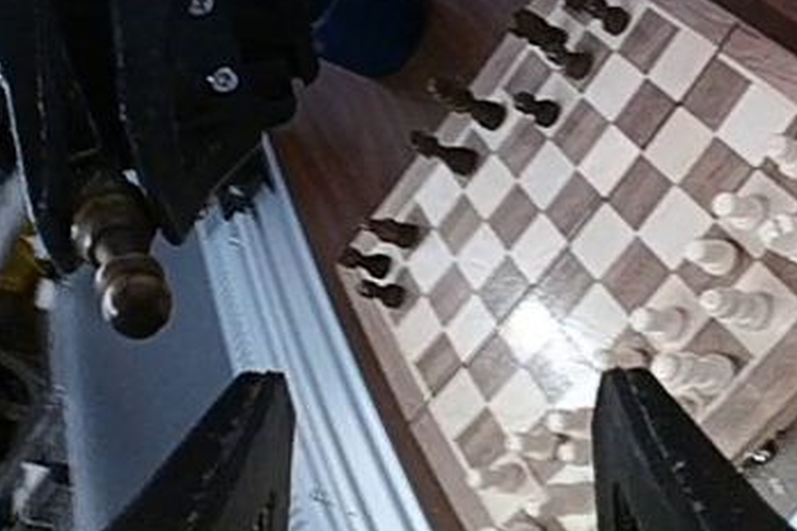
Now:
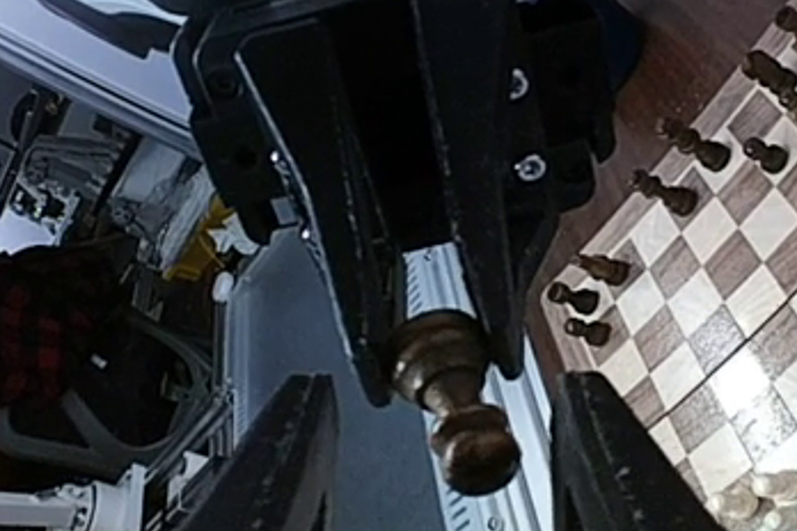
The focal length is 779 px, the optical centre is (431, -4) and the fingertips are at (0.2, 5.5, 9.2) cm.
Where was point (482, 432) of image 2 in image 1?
[135, 274]
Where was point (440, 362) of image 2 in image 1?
[105, 220]
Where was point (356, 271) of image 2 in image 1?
[40, 149]
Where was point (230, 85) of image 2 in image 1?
out of view
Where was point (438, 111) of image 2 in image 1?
[119, 16]
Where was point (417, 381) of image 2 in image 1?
[88, 239]
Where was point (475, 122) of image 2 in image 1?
[148, 23]
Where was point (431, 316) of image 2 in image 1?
[103, 184]
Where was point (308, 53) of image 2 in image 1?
out of view
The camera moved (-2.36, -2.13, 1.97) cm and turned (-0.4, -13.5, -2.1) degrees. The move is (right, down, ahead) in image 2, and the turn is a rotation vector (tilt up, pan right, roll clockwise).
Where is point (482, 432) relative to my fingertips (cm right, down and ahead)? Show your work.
Same point in image 1: (135, 274)
Lens distortion: too large to triangulate
Depth by eye: about 9.3 cm
Right of the camera: about 0.7 cm
Down from the camera: about 5.8 cm
From the fingertips = (right, down, depth) - fingertips = (0.7, 5.8, 9.3) - (0.2, 5.5, 9.2) = (0.5, 0.3, 0.1) cm
Would the fingertips close on that exact spot? yes
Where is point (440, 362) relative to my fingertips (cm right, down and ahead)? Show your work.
Same point in image 1: (105, 220)
Lens distortion: too large to triangulate
Depth by eye: about 10.5 cm
Right of the camera: about 0.1 cm
Down from the camera: about 5.3 cm
From the fingertips = (right, down, depth) - fingertips = (0.1, 5.3, 10.5) - (0.2, 5.5, 9.2) = (-0.1, -0.2, 1.3) cm
Would the fingertips close on that exact spot? maybe
